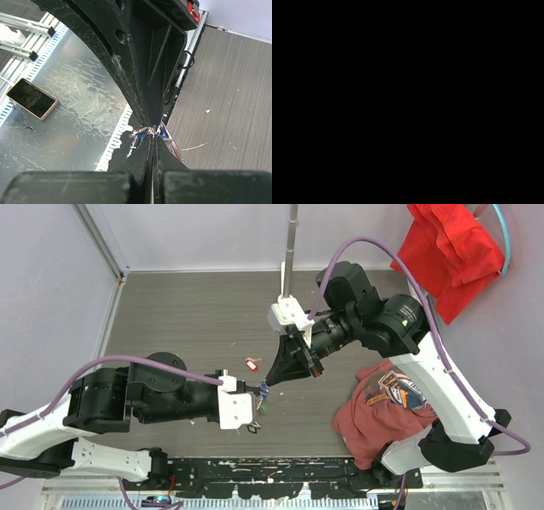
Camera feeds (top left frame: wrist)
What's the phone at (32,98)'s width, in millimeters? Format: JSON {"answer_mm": 77}
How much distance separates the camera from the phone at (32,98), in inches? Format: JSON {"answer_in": 24.1}
